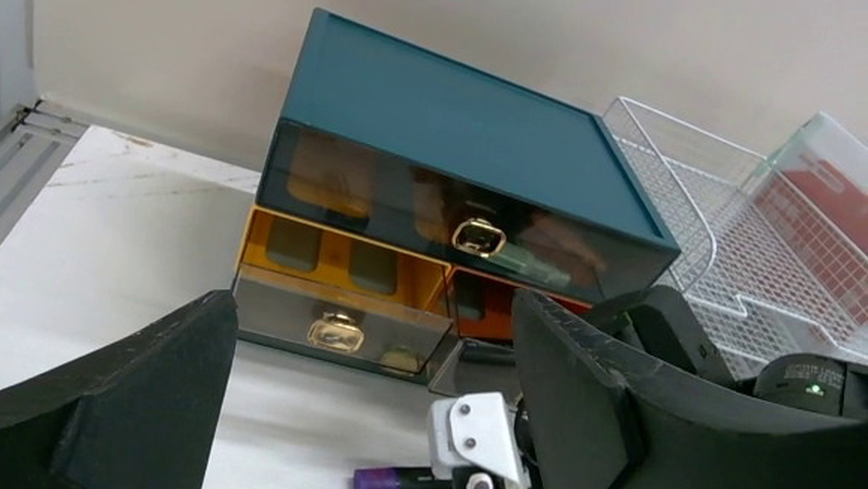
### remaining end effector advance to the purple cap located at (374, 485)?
5.5 centimetres

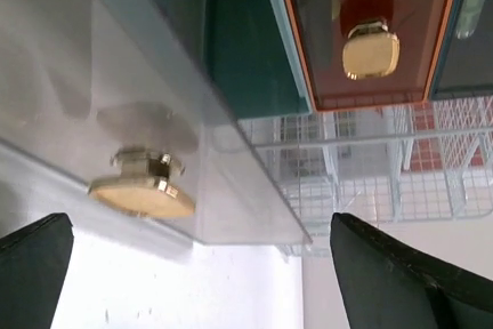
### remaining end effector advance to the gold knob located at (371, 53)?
10.8 centimetres

